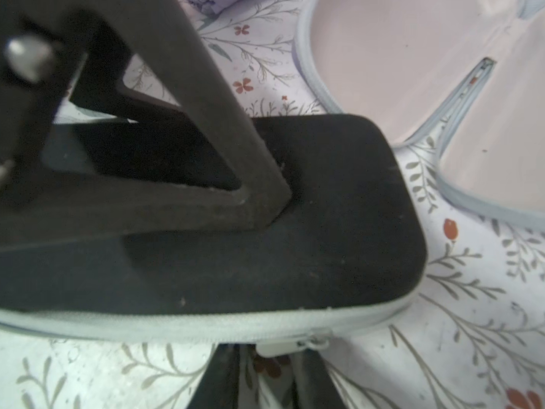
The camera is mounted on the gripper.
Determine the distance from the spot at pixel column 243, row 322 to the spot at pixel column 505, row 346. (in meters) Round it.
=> 0.10
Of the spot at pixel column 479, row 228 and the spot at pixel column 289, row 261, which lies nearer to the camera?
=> spot at pixel column 289, row 261
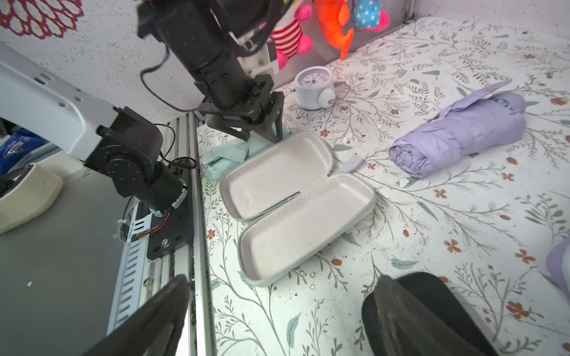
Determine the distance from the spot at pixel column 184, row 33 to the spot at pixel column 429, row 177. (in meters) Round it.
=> 0.32
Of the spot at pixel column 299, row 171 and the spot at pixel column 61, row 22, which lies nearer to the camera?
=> spot at pixel column 299, row 171
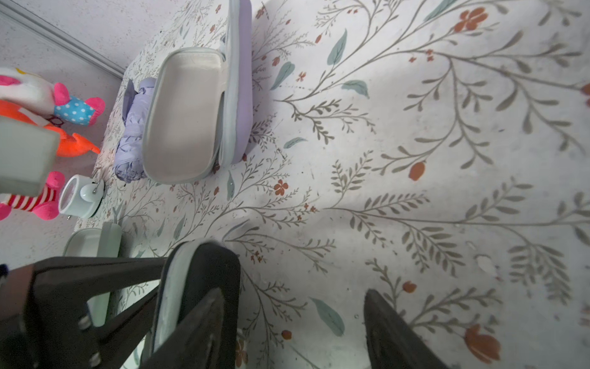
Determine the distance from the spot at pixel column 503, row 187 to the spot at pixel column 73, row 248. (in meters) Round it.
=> 0.56
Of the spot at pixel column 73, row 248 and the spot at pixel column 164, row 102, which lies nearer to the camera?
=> spot at pixel column 164, row 102
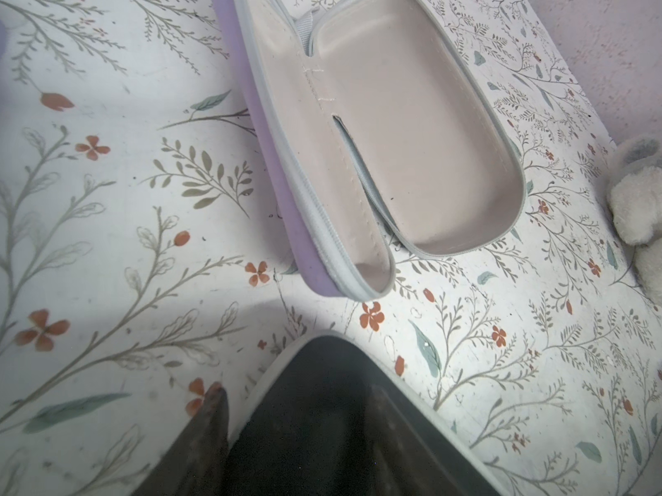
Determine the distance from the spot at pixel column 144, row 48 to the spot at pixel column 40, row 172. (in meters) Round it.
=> 0.08
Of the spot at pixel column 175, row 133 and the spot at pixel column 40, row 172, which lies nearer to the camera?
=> spot at pixel column 40, row 172
